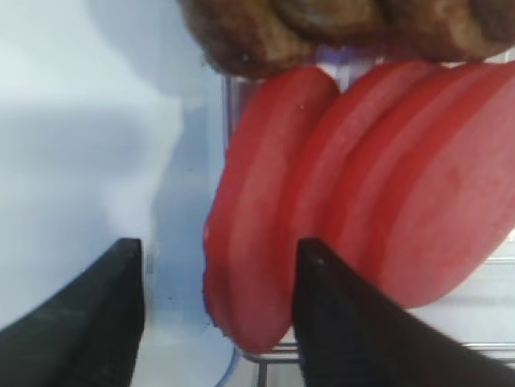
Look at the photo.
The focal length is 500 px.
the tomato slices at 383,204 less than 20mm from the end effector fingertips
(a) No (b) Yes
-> a
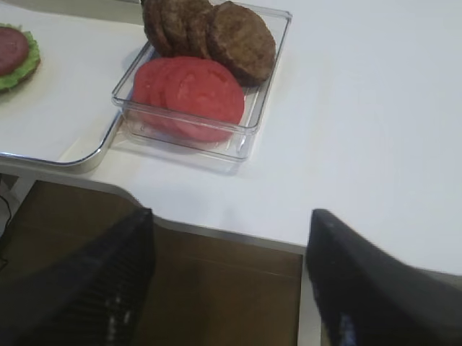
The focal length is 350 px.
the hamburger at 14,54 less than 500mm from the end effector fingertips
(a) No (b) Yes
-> b
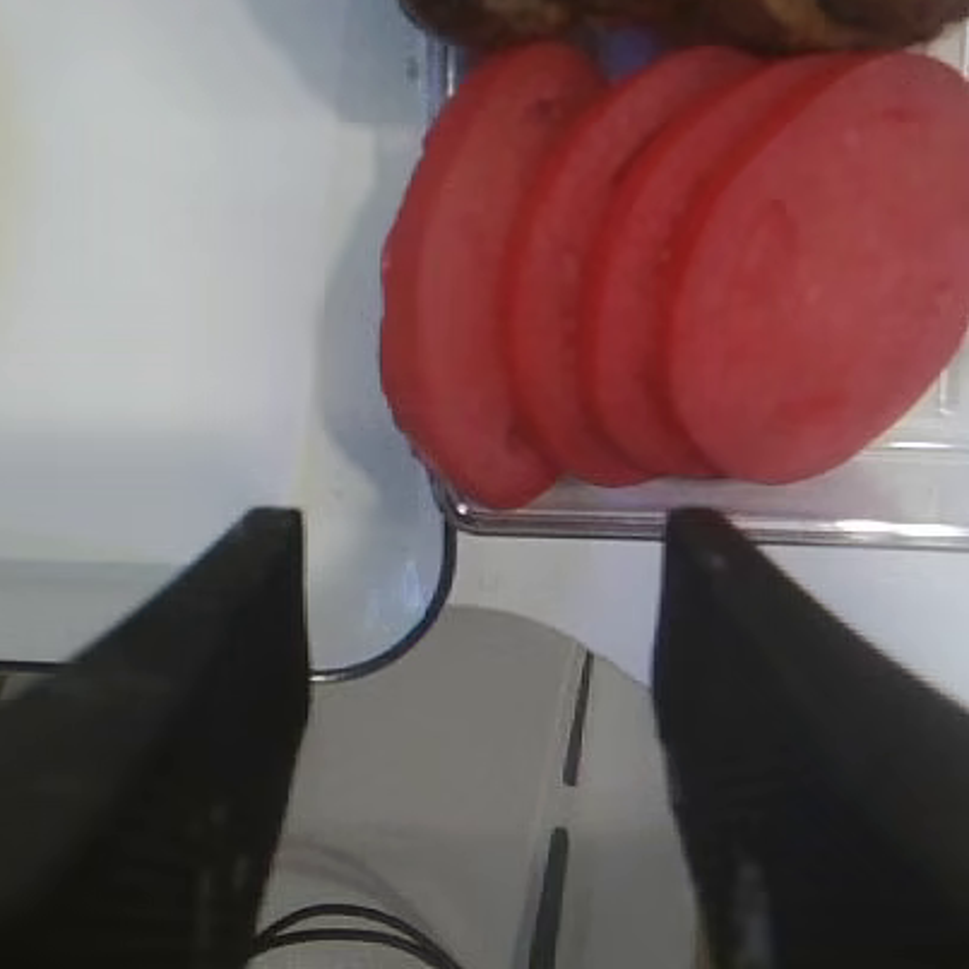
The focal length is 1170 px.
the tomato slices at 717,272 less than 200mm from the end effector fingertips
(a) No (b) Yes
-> b
